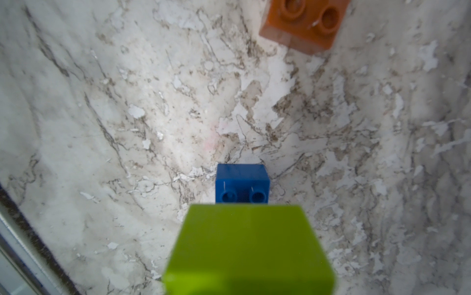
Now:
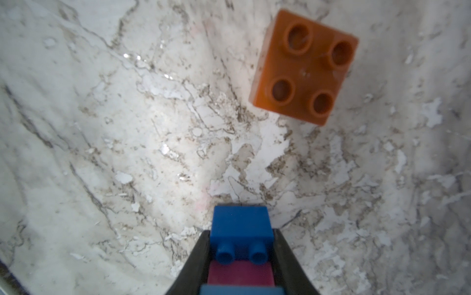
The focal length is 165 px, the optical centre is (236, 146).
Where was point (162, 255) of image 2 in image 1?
[169, 197]
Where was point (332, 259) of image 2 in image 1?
[331, 207]
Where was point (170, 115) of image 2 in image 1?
[183, 46]
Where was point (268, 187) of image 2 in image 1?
[273, 128]
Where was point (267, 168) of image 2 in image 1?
[273, 107]
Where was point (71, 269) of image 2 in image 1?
[80, 209]
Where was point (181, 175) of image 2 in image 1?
[191, 112]
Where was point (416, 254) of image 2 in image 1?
[409, 204]
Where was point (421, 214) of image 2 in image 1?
[415, 162]
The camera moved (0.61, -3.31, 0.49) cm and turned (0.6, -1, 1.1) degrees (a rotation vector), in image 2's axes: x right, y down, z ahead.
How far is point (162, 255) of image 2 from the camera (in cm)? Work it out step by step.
Same point in image 1: (169, 197)
Lens distortion: small, but non-square pixels can throw off triangulation
Estimated depth ≈ 11.2 cm
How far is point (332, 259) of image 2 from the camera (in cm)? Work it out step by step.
Same point in image 1: (331, 207)
Lens distortion: small, but non-square pixels can throw off triangulation
Estimated depth ≈ 12.0 cm
